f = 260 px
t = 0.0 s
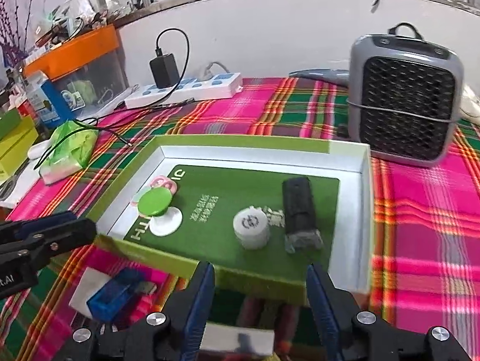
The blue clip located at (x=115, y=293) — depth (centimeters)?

15.5cm

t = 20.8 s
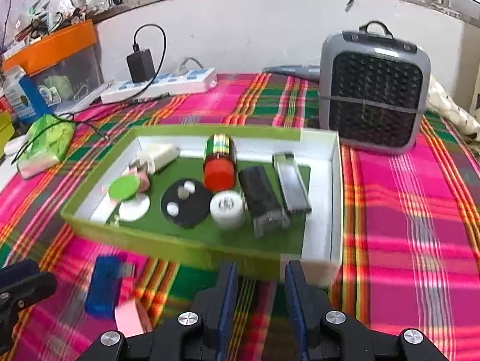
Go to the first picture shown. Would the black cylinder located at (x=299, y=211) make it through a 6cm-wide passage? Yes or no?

Yes

